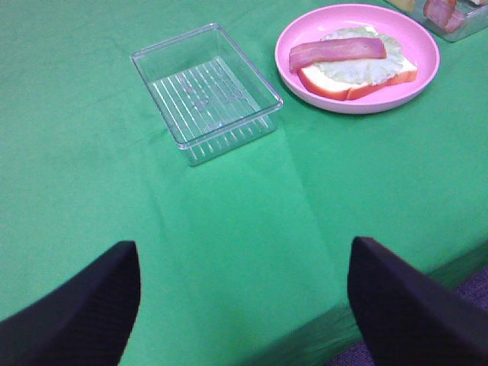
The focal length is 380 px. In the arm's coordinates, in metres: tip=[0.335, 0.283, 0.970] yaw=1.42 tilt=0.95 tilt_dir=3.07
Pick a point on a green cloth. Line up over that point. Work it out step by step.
Green cloth: at (245, 234)
Where the gripper would land: (263, 359)
Offset right in the picture ≈ -0.017 m
Offset up in the picture ≈ 0.116 m
Picture right, in the arm's axes = (cos(yaw), sin(yaw)) = (cos(1.42), sin(1.42)) = (0.150, 0.989)
Picture up, in the arm's axes = (-sin(yaw), cos(yaw)) = (-0.989, 0.150)
Move = offset right × picture right + offset up × picture up = -0.017 × (0.150, 0.989) + 0.116 × (-0.989, 0.150) = (-0.117, 0.001) m
New position = tip + move = (0.335, 0.283) + (-0.117, 0.001) = (0.218, 0.284) m
Length of the move = √((-0.117)² + 0.001²) = 0.117 m
Lined up before the move (within 0.02 m)? 0.117 ≥ 0.02, so no
